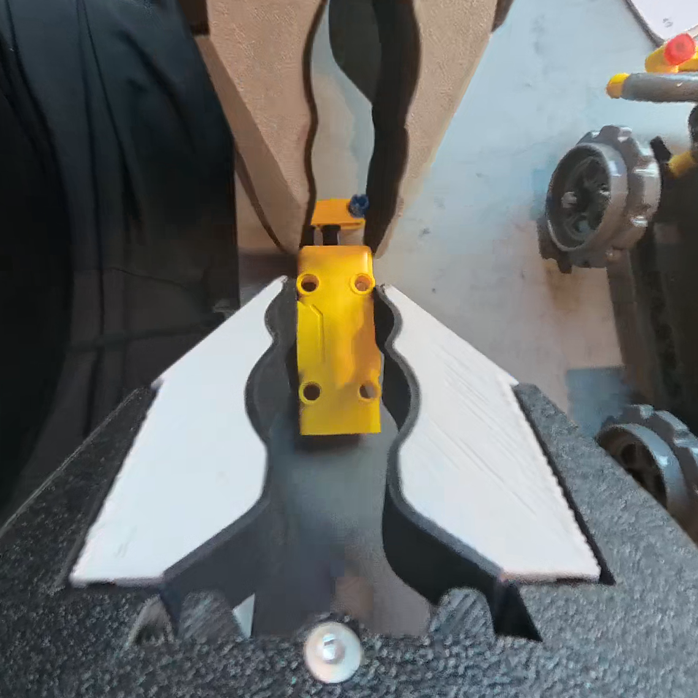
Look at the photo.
Is it the point at x=148, y=3 or the point at x=444, y=155 that's farther from the camera? Answer: point at x=148, y=3
Camera-to-connector at pixel x=333, y=211 range? Give it in centimetres. Digits only. Answer: 15.0
How far from the camera would you say the point at x=36, y=405 is? Give it in centimetres. Digits only. Answer: 22.6
Figure out whether the point at x=419, y=227 or the point at x=175, y=236 is nearer the camera. Answer: point at x=419, y=227
